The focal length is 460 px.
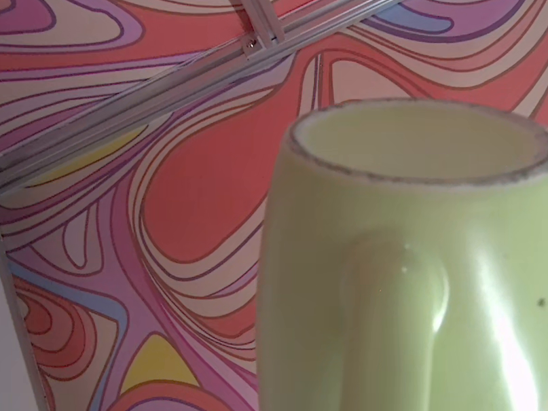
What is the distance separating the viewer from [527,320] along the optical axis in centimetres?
7.5

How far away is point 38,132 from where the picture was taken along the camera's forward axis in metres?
0.742

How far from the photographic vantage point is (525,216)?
0.239 ft

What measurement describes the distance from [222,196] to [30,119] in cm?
27.1

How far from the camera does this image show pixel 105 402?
66.5cm

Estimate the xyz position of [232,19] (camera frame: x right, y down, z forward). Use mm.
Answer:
(-45, -224, 662)

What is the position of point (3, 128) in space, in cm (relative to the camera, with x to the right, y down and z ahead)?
(-35.0, -8.8, 71.4)

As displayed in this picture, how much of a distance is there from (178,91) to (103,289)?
11.16 inches

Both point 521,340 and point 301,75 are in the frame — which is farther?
point 301,75

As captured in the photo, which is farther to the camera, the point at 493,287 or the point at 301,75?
the point at 301,75

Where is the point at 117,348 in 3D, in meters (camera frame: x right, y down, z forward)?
(-0.212, 0.192, 0.676)

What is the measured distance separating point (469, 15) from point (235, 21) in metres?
0.316

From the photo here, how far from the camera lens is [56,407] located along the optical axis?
0.689 meters

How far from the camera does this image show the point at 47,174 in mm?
773

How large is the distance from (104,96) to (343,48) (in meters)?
0.339

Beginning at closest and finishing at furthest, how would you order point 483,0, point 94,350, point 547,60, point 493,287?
point 493,287, point 547,60, point 483,0, point 94,350

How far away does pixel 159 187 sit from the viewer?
0.709 meters

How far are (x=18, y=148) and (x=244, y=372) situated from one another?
1.467ft

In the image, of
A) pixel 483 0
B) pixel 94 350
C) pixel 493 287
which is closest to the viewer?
pixel 493 287

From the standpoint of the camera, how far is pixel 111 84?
70.4cm

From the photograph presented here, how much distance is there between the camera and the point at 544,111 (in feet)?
1.829

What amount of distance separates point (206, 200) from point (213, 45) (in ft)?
0.648

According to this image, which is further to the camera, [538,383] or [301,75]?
[301,75]
